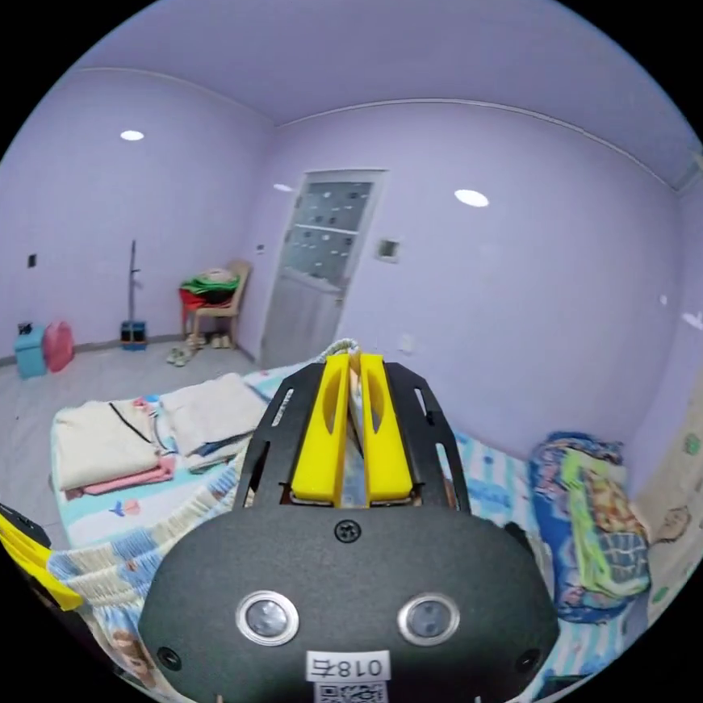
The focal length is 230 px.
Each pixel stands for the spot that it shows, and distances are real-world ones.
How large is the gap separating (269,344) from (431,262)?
1.510 meters

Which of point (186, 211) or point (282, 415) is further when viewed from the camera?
point (186, 211)

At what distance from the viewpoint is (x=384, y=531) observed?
0.140ft

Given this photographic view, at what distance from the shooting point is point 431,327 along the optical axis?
127.0 centimetres

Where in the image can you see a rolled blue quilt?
(554,537)

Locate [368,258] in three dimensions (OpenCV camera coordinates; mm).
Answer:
(113, -616, 1444)

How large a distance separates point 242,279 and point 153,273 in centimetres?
86.7

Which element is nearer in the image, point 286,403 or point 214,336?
point 286,403

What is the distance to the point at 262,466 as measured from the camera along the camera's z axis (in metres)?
0.066

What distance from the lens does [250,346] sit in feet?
7.004

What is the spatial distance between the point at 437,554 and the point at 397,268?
4.760ft

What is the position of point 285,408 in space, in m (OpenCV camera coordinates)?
(-0.025, 0.022, 0.083)

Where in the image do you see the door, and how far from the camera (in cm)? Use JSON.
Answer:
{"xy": [319, 260], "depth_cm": 168.3}

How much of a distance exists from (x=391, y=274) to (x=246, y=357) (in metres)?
1.605

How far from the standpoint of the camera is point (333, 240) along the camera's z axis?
1.603 meters

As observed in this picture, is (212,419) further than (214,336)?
No

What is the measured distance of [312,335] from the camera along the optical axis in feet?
5.740

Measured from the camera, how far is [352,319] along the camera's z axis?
5.014 ft

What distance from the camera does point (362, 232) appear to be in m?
1.465
